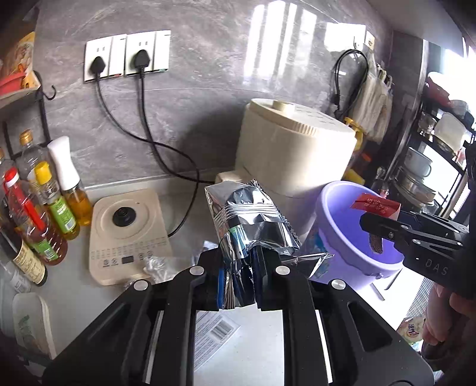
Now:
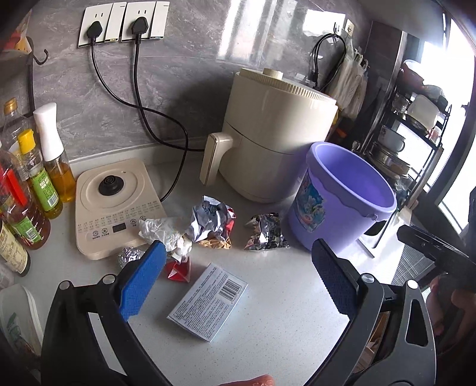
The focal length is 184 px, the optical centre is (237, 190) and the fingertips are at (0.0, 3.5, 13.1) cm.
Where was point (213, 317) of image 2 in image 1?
[200, 352]
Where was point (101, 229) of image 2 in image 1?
[112, 259]
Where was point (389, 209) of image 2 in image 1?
[396, 266]
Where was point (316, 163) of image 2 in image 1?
[322, 212]
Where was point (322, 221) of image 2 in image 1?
[325, 272]
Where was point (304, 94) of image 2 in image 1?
[313, 133]
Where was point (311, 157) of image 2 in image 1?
[319, 203]
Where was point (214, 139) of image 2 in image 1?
[220, 180]
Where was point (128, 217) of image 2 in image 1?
[137, 251]
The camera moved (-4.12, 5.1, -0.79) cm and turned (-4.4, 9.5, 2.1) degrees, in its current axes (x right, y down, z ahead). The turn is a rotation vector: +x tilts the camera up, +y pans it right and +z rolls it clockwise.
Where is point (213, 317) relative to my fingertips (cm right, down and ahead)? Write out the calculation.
Same point in image 1: (200, 352)
Lens distortion: too large to triangulate
Depth ≈ 19.0 cm
Right of the camera ≈ -3.1 cm
Down from the camera ≈ 16.1 cm
Offset = (right, down, depth) - fingertips = (-3.1, 16.1, 19.0) - (0.0, 3.5, 13.1) = (-3.1, 12.6, 5.9) cm
Between the fingers? no
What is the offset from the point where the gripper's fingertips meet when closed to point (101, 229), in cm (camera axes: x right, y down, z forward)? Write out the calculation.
Same point in image 1: (112, 259)
Lens distortion: too large to triangulate
Depth ≈ 23.2 cm
Right of the camera ≈ -21.9 cm
Down from the camera ≈ 6.3 cm
Offset = (right, down, depth) - fingertips = (-21.9, 6.3, 23.2) - (0.0, 3.5, 13.1) = (-21.9, 2.8, 10.1) cm
Between the fingers? no
